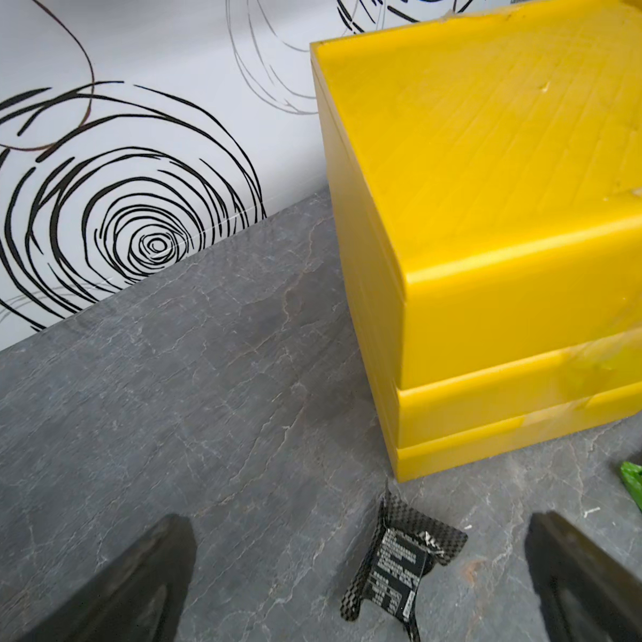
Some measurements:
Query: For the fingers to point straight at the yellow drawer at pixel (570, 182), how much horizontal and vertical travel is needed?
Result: Right 7.4 centimeters and up 7.3 centimeters
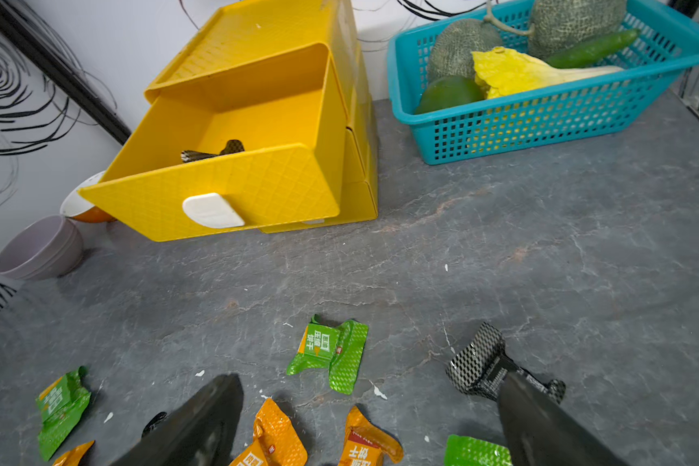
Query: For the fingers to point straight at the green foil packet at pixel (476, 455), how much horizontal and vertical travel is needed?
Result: Right 8.4 centimeters and down 15.6 centimeters
